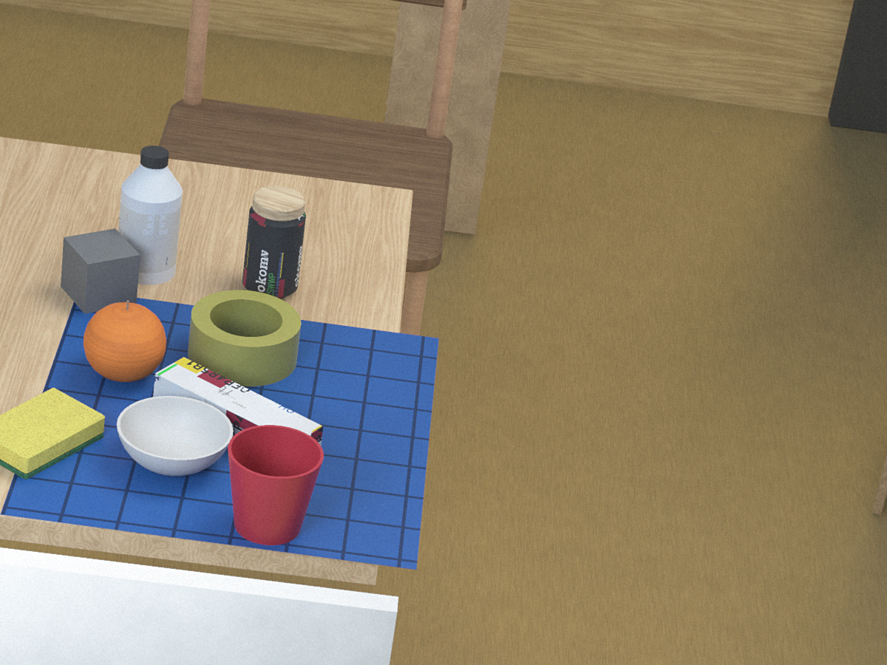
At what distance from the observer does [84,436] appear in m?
2.52

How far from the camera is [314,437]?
2.54 meters

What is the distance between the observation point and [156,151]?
2.77 m

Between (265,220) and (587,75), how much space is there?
8.697 feet

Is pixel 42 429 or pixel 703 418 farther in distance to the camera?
pixel 703 418

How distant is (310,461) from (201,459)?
110mm

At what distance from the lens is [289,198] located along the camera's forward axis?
2784mm

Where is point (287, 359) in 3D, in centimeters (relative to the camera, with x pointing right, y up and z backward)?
(-16.1, -2.8, -267.3)

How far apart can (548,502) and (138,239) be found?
1366mm

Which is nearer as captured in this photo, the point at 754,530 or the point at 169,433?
the point at 169,433

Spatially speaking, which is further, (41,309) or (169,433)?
(41,309)

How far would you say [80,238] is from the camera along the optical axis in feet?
9.05

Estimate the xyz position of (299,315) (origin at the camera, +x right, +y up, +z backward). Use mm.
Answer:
(-156, 18, -2797)

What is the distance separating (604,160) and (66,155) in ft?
7.06

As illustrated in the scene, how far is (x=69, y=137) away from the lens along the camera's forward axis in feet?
15.90

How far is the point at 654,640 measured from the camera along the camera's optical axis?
3.73 meters

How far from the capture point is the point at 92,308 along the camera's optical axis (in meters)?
2.75
